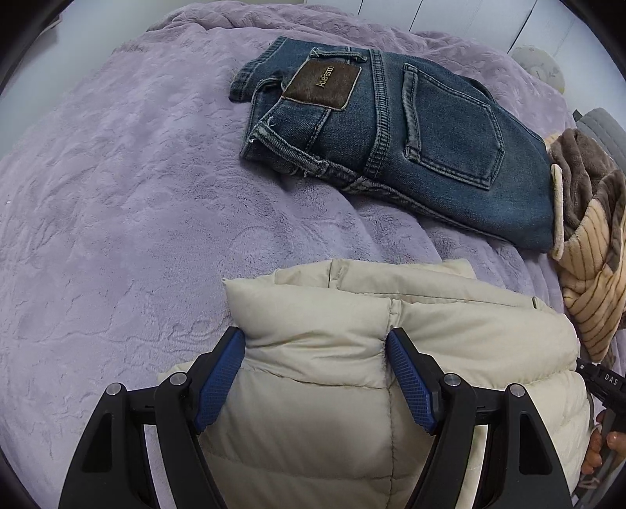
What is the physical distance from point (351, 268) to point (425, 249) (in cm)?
7.8

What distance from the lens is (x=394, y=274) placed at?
0.122 meters

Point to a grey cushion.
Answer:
(599, 129)

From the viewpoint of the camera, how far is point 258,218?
0.150m

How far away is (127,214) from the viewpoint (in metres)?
0.131

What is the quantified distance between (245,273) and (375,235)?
0.092 m

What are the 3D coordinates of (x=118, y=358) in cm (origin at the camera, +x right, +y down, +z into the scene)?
(-11.4, 5.3, 9.8)

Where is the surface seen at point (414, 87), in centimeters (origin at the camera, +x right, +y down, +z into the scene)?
(9.5, -17.2, 17.0)

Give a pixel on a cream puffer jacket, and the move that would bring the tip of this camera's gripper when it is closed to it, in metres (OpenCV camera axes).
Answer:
(352, 392), offset (0.017, 0.021, -0.034)

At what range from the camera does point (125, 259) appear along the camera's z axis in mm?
120

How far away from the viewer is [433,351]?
0.109 m

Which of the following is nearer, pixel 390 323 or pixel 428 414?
pixel 428 414

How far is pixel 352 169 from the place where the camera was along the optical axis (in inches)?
6.21

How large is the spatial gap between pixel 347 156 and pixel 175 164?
131 millimetres

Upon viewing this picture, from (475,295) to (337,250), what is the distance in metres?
0.089

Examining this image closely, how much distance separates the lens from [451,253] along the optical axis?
6.93 inches

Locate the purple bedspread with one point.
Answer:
(117, 196)

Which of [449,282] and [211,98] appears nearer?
[449,282]

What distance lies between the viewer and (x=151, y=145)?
0.159 meters

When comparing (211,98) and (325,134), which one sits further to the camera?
(211,98)
